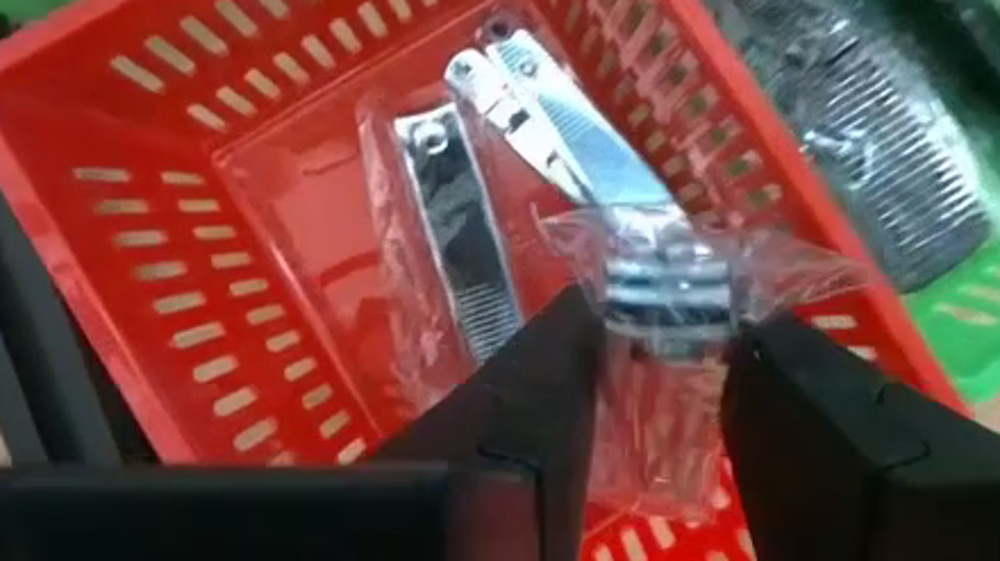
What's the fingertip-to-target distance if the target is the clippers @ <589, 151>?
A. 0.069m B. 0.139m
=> A
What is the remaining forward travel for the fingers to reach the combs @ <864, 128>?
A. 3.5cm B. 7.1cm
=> B
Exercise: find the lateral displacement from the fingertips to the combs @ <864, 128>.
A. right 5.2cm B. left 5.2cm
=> A
